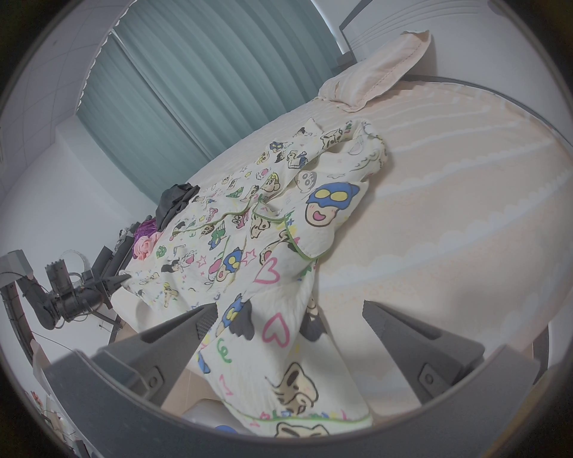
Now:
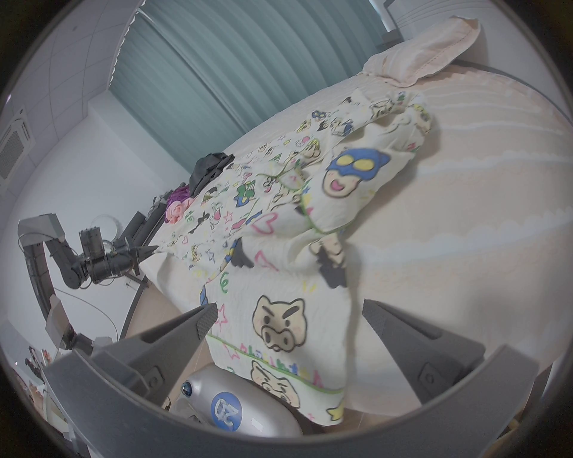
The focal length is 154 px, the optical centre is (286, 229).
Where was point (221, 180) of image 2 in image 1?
[187, 214]
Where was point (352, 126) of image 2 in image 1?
[306, 158]
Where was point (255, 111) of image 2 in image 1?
[218, 138]
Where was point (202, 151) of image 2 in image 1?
[167, 181]
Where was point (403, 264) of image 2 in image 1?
[350, 288]
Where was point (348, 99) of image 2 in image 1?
[302, 130]
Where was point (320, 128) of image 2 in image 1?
[278, 159]
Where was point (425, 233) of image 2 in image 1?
[367, 259]
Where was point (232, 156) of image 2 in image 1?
[197, 187]
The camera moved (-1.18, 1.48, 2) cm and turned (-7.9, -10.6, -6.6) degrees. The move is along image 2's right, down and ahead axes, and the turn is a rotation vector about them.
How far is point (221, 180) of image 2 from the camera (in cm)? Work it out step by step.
Match in image 1: (187, 214)
Lens distortion: too large to triangulate
Estimated depth ≈ 47.2 cm
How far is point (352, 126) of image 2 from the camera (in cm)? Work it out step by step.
Match in image 1: (306, 158)
Lens distortion: too large to triangulate
Estimated depth ≈ 18.3 cm
